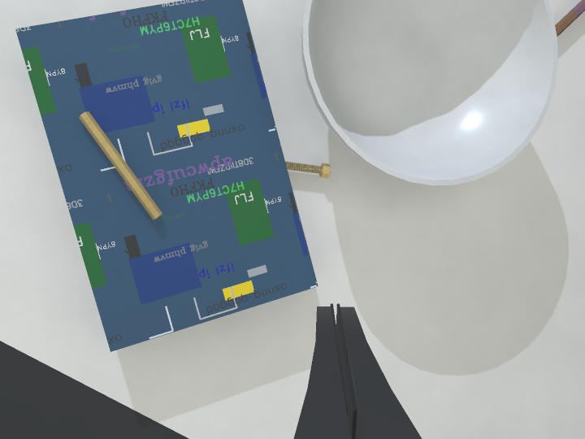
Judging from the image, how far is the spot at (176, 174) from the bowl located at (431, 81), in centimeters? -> 17cm
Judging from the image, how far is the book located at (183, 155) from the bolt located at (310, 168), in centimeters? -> 8cm
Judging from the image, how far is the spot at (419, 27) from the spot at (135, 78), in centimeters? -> 18cm
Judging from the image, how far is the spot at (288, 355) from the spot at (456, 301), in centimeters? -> 12cm
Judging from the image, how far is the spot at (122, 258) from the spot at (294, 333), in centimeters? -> 11cm
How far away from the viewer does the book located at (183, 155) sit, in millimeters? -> 263mm
